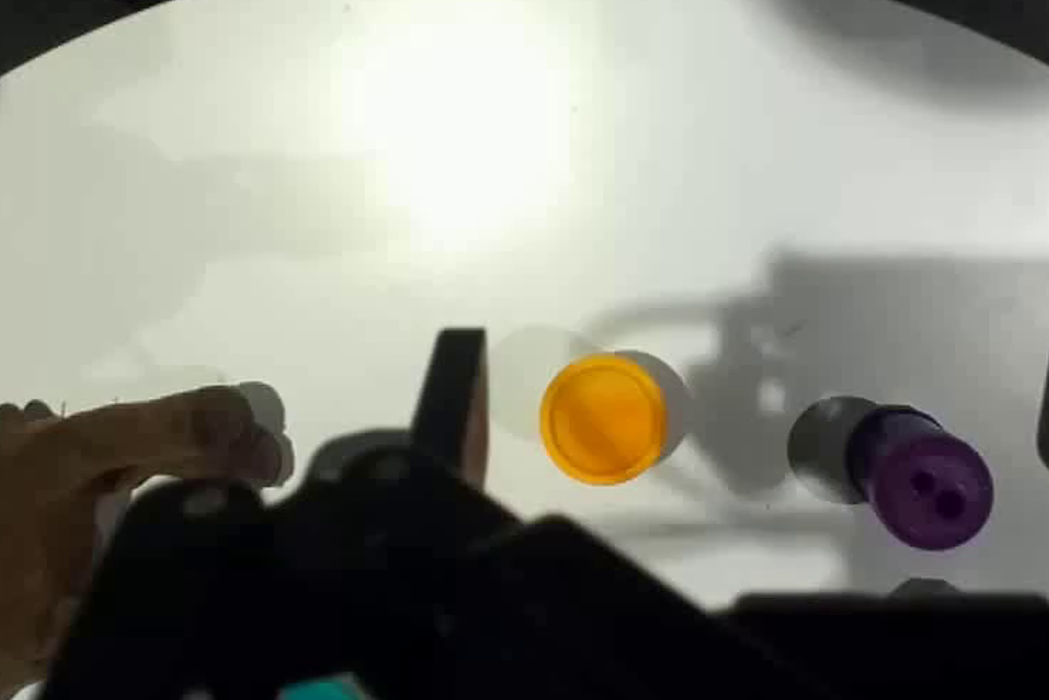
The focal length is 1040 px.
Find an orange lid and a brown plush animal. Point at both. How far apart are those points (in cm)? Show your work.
Orange lid: at (603, 418), depth ≈ 40.1 cm
Brown plush animal: at (23, 543), depth ≈ 42.5 cm
Gap in the image plane ≈ 24.2 cm
Depth gap = 42.5 − 40.1 = 2.4 cm
Straight-line distance = √(gap in the image plane² + depth gap²) = √(24.2² + 2.4²) = 24.3 cm
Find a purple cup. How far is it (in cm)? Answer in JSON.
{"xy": [924, 487], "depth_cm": 40.2}
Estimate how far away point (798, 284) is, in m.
0.454
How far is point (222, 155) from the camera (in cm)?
46.3
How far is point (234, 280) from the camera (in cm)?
46.8
